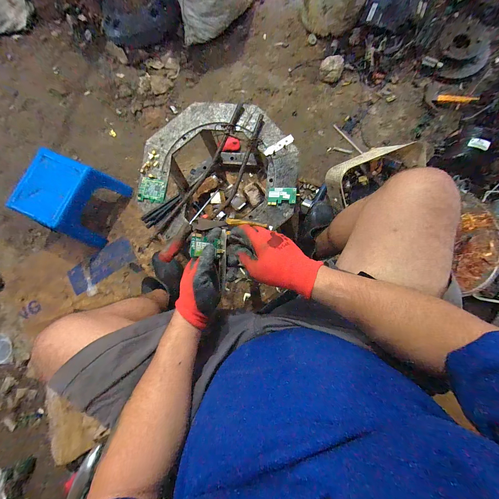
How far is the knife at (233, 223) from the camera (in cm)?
51.0
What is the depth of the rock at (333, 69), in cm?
89.5
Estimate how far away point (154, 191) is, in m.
0.546
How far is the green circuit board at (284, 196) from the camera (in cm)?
51.5
